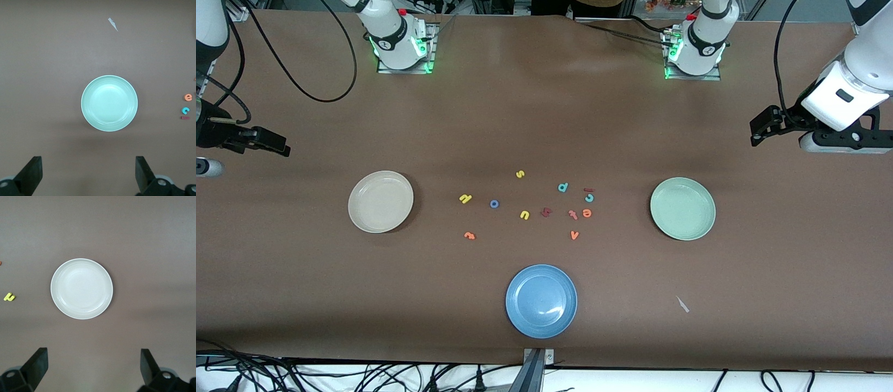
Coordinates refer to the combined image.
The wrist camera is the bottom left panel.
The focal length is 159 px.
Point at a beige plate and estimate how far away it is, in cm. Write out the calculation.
Location: (81, 288)
Edge pixels: (50, 289), (112, 289)
Apparent size = 112 - 50 = 62 px
Actual size ≈ 19.9 cm
Depth = focal length × actual size / apparent size = 159 × 19.9 / 62 = 51.0 cm
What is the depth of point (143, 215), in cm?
47.1
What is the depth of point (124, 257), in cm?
50.0
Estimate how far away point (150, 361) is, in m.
0.122
